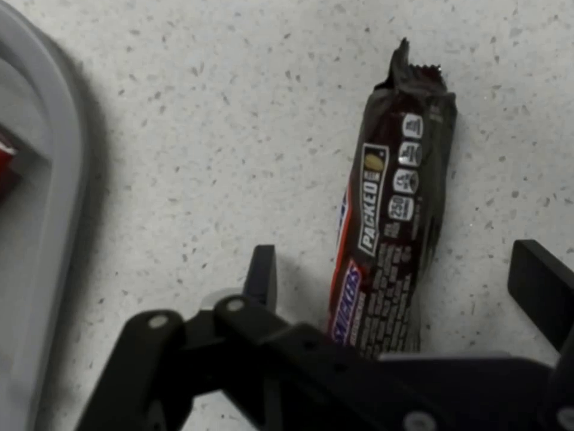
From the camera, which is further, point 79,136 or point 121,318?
point 121,318

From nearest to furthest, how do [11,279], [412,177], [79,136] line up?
1. [412,177]
2. [79,136]
3. [11,279]

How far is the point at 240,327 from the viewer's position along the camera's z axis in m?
0.103

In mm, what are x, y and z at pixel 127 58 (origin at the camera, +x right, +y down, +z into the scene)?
(-60, -59, 168)

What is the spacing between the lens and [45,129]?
173mm

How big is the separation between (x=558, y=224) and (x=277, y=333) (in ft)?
0.412

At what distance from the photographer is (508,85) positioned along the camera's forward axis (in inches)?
6.08

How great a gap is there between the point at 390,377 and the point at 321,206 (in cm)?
9.6

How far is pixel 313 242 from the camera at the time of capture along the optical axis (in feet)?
0.563

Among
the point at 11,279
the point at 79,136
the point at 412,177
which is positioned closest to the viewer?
the point at 412,177

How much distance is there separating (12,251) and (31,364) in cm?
4.5

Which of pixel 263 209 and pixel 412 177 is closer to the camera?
pixel 412 177

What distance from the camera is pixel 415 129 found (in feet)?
0.430

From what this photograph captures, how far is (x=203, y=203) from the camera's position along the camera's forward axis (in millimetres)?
174

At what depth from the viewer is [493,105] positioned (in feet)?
0.512

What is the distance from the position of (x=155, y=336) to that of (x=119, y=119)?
0.332 ft

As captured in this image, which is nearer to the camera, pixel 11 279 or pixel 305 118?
pixel 305 118

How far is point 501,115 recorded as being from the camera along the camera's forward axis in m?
0.156

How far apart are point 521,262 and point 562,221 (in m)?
0.030

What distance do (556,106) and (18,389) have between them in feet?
0.751

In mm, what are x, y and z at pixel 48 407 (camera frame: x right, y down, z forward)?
(-102, 83, 195)

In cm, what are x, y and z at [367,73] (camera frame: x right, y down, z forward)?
(3.0, -5.2, 15.9)

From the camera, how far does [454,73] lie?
156 millimetres
